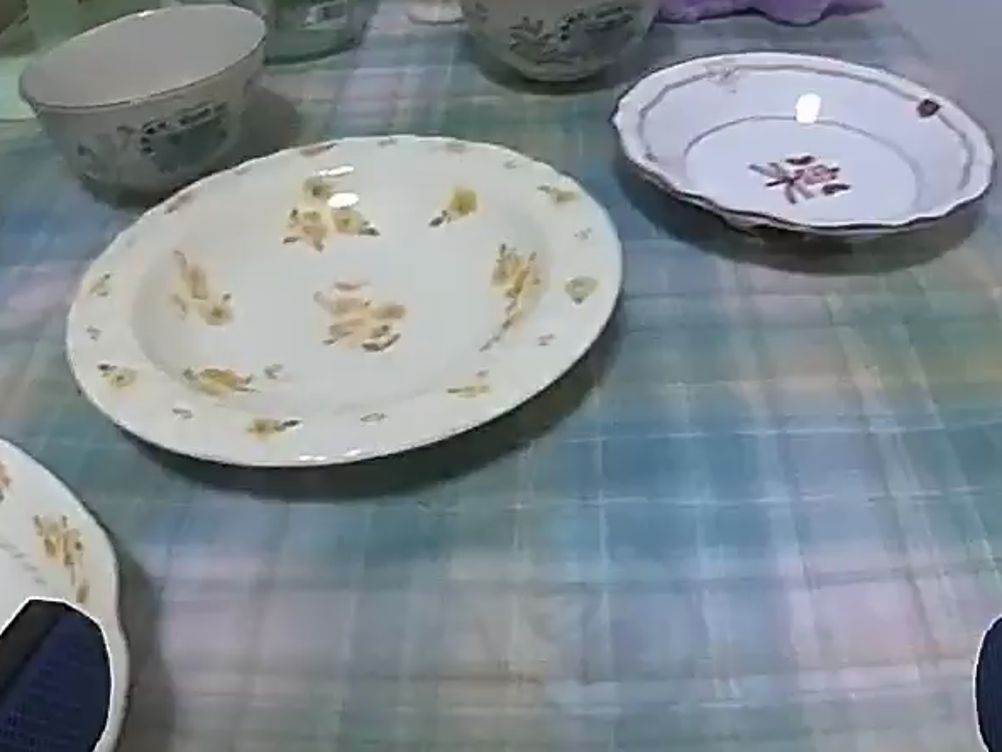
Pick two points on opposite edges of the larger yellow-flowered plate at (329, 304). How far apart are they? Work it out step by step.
True size ≈ 20.5 cm
Edges: (67, 352), (620, 251)
Apparent size = √((620 − 67)² + (352 − 251)²) = 562 px
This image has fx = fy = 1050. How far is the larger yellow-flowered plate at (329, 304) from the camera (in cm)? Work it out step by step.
Distance from the camera = focal length × true size / apparent size = 1050 × 20.5 / 562 = 38.3 cm
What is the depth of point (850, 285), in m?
0.419
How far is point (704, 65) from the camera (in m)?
0.524
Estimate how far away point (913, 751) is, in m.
0.247
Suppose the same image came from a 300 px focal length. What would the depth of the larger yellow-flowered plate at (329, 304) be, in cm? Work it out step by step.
Distance from the camera = focal length × true size / apparent size = 300 × 20.5 / 562 = 10.9 cm
